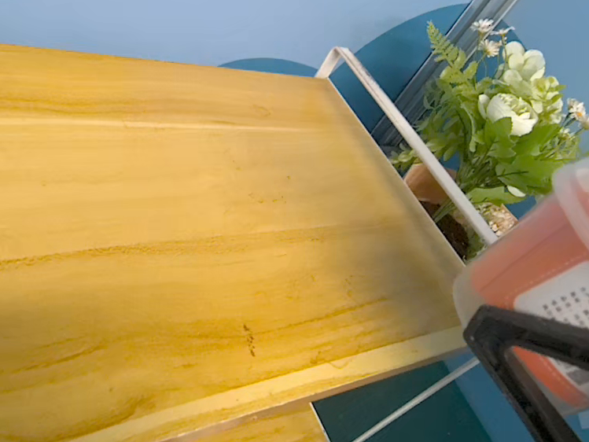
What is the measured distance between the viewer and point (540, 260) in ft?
0.686

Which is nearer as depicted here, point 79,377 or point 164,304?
point 79,377

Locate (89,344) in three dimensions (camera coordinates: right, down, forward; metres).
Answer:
(-0.071, 0.040, 0.171)

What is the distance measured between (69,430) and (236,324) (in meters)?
0.076

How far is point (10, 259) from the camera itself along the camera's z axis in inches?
6.77

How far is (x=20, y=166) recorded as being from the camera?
0.647 ft

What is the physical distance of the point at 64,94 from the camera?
23.4 centimetres

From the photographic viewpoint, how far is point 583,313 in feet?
0.659

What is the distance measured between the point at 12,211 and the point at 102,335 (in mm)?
57

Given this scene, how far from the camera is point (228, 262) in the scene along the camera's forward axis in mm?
227

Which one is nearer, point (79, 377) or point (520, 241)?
point (79, 377)

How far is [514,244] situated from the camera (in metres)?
0.220

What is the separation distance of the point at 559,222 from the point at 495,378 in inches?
2.26

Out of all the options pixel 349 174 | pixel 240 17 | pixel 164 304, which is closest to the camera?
pixel 164 304

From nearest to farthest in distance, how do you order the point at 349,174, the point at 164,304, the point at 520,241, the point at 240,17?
the point at 164,304 → the point at 520,241 → the point at 349,174 → the point at 240,17

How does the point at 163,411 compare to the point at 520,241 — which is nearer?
the point at 163,411

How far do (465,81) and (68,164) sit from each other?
0.506 m

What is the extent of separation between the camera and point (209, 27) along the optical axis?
593 mm

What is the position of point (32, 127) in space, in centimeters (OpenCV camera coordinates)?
(-11.5, -3.8, 21.2)

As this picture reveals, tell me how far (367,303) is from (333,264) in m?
0.022

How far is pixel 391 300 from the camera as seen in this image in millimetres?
268

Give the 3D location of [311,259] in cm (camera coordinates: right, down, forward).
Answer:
(0.5, 1.7, 25.6)

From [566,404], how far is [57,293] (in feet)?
0.605
